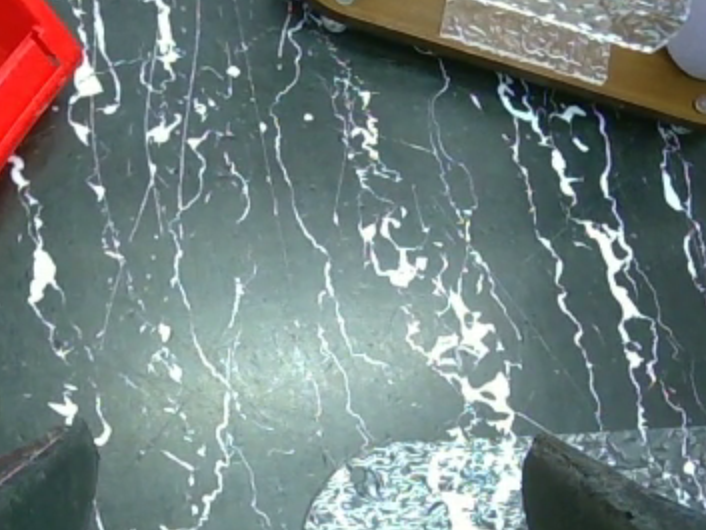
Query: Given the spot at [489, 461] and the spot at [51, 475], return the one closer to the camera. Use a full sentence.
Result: Between the spot at [489, 461] and the spot at [51, 475], the one closer to the camera is the spot at [51, 475].
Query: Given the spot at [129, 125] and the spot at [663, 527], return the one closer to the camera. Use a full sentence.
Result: Between the spot at [129, 125] and the spot at [663, 527], the one closer to the camera is the spot at [663, 527].
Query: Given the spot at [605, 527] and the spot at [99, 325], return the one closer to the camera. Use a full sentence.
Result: Between the spot at [605, 527] and the spot at [99, 325], the one closer to the camera is the spot at [605, 527].
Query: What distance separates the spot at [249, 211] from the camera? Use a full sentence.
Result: The z-distance from the camera to the spot at [249, 211] is 16.8 in.
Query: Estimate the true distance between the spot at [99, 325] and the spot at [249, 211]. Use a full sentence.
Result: The real-world distance between the spot at [99, 325] and the spot at [249, 211] is approximately 3.9 in.
